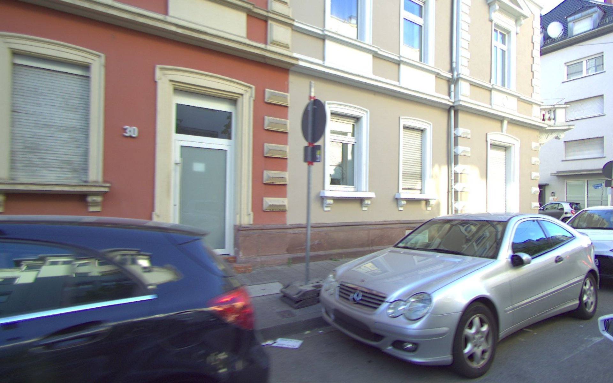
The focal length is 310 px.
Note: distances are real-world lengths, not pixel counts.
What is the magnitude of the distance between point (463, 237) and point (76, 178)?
581cm

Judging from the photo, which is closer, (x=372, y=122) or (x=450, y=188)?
(x=372, y=122)

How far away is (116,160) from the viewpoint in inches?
201

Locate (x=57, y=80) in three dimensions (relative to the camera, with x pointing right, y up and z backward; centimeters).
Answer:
(-388, 168, -487)

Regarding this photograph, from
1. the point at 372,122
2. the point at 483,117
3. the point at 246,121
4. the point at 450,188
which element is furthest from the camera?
the point at 483,117

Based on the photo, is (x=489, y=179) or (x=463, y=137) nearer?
(x=463, y=137)

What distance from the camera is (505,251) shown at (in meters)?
3.30

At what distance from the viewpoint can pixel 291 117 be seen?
6810 mm

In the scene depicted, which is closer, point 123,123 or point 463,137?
point 123,123

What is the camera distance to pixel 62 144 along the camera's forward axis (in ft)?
16.0

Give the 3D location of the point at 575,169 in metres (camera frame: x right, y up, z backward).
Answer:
(17.97, 1.56, -21.17)

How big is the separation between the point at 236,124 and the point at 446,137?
21.6ft

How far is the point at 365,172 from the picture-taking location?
788 centimetres

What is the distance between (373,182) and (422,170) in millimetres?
2000

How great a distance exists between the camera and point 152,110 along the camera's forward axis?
17.6ft

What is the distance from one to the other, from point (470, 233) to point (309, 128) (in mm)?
3050

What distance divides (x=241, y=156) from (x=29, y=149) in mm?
3226

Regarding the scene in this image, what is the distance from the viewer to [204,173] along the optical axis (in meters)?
6.08

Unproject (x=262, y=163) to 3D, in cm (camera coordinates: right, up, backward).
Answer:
(-94, 59, -645)

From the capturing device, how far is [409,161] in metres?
8.97

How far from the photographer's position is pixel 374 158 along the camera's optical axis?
26.3 feet

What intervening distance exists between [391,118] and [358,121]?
1096 mm

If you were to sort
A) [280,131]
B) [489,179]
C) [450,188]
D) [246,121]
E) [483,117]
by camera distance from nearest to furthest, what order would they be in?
[246,121] < [280,131] < [450,188] < [483,117] < [489,179]
